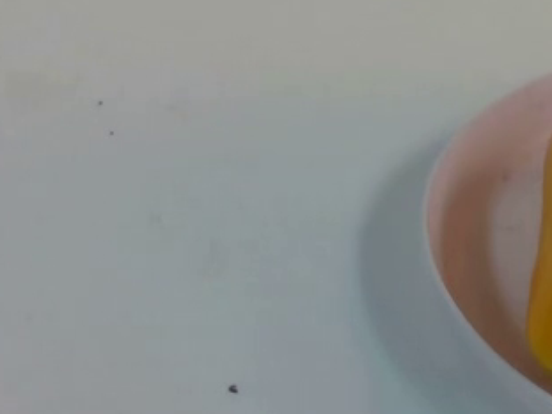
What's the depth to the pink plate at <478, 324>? 290 mm
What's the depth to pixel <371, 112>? 381 mm
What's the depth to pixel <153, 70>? 410 mm
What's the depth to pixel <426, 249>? 293 mm
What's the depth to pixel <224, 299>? 310 mm
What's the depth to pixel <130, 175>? 359 mm
